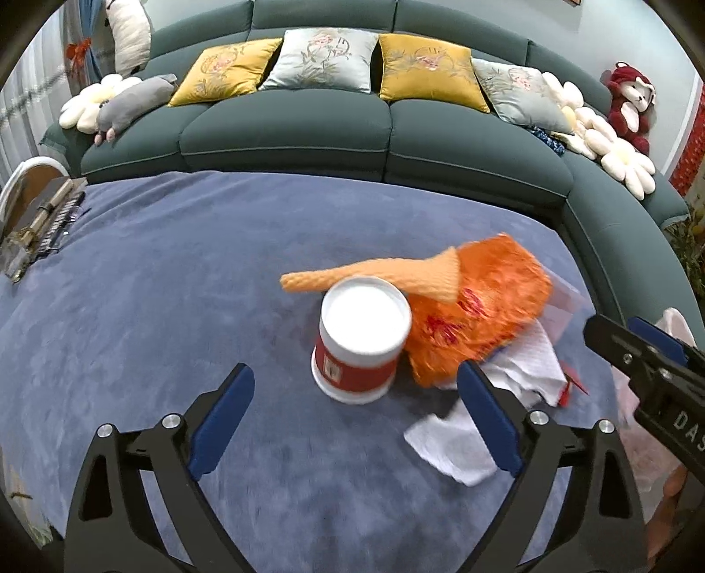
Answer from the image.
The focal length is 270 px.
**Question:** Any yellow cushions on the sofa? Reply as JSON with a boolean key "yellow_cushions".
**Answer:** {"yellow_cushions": true}

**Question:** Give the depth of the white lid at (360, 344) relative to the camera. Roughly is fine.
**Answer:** Its depth is about 6 in.

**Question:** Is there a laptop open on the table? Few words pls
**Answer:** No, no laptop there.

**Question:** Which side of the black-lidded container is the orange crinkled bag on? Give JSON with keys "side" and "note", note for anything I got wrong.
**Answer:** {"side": "right", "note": "the container's lid is white, not black"}

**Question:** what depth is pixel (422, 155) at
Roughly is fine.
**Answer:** The depth is 28 in.

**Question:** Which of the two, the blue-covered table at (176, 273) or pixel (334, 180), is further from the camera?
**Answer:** Pixel (334, 180) is more distant.

